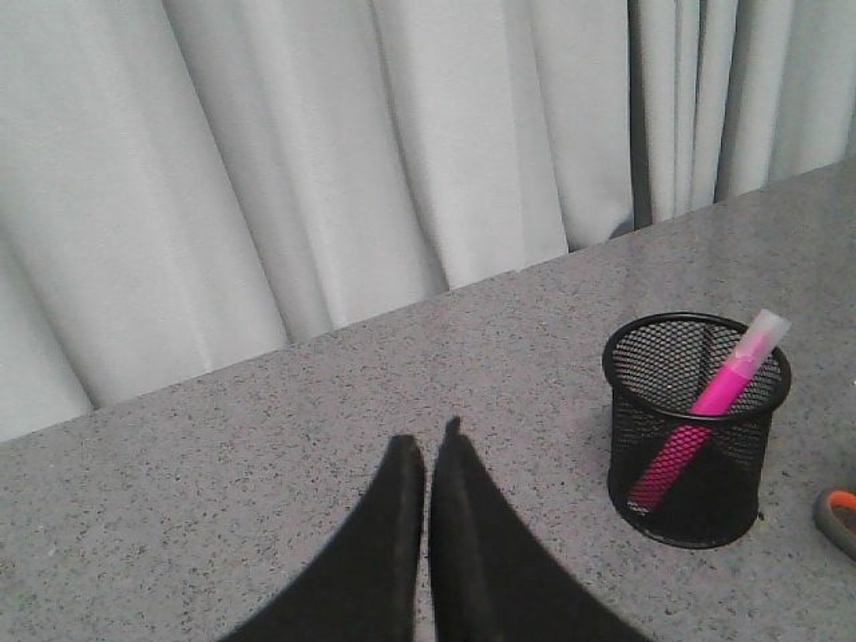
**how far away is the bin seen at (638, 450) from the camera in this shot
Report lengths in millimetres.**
341 mm or so.

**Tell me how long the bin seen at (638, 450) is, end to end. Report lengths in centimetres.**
Around 12.6 cm, longest side.

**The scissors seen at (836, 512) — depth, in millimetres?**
I'd say 355 mm.

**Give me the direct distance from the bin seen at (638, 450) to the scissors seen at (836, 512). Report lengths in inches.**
~4.6 in

